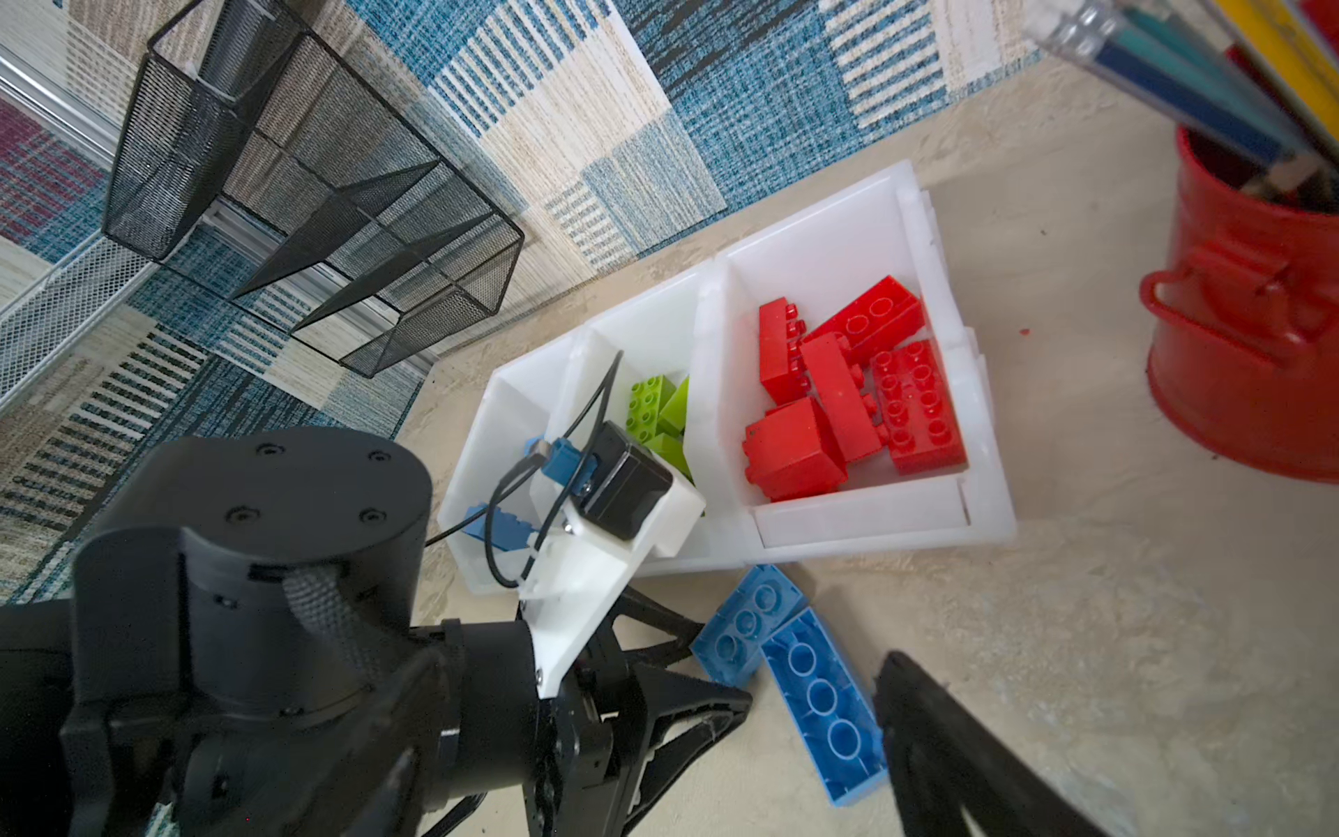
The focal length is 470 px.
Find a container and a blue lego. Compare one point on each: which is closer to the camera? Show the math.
Container: pixel (1211, 388), depth: about 16.5 cm
Blue lego: pixel (825, 699), depth: about 20.4 cm
Depths: 16.5 < 20.4
Closer: container
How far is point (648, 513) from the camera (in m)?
0.176
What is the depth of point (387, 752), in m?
0.075
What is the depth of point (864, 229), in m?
0.276
